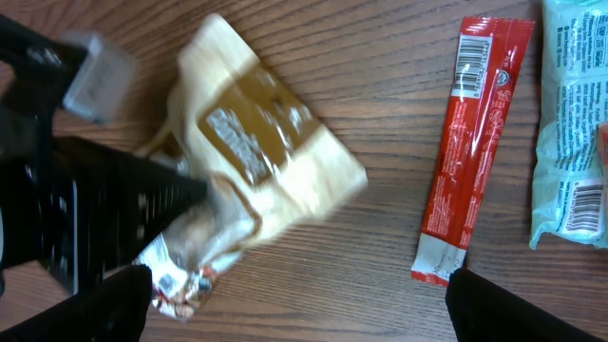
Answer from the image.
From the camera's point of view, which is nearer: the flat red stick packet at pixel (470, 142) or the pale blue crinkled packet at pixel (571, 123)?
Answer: the pale blue crinkled packet
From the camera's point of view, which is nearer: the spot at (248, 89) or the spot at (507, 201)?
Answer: the spot at (507, 201)
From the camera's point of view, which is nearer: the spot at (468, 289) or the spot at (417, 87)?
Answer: the spot at (468, 289)
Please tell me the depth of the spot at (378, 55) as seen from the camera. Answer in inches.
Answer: 7.5 in
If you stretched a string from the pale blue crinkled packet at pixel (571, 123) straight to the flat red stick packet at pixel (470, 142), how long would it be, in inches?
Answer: 1.7 in
